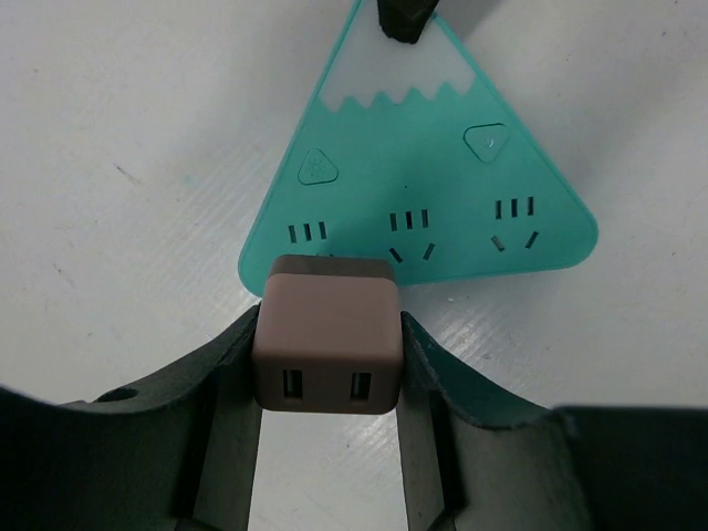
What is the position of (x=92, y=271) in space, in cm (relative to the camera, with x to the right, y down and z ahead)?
(-13.7, 0.2, 22.7)

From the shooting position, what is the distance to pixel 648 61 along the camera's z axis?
19.3cm

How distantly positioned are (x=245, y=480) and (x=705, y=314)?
0.714ft

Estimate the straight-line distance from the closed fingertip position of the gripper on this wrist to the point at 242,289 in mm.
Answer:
87

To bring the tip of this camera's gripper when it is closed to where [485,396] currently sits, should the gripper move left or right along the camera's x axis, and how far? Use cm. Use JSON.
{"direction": "right", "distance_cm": 3.0}

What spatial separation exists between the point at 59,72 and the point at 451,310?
23.1 cm

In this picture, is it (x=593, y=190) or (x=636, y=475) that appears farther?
(x=593, y=190)

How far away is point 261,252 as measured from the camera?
0.177 meters

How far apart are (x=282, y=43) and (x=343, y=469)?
8.50 inches

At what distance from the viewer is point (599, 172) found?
200 millimetres

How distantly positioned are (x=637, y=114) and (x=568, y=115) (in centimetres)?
3.1

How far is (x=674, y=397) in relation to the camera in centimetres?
20.8

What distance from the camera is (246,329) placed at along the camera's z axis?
0.120m

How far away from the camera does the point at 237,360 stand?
0.332ft

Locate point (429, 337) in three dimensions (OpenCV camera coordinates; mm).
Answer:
(21, 19, 116)

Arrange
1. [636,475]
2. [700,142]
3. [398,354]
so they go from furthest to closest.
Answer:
[700,142], [398,354], [636,475]

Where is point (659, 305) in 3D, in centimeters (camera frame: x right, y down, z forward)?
(14.6, 1.8, 20.4)

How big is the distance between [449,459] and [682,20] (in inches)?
9.00

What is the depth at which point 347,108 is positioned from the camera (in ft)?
0.522

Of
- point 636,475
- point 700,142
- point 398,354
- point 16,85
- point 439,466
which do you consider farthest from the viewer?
point 16,85

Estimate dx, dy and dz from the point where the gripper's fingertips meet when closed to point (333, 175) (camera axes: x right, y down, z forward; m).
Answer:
(-0.001, -0.053, 0.017)

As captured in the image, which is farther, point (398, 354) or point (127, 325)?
point (127, 325)

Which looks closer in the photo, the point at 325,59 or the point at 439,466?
the point at 439,466

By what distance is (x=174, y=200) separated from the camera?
219 mm

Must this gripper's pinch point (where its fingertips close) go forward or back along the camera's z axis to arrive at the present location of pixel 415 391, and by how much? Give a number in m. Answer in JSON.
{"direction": "back", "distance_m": 0.051}

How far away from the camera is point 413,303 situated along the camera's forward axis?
8.42 inches

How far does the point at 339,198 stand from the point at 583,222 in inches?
3.69
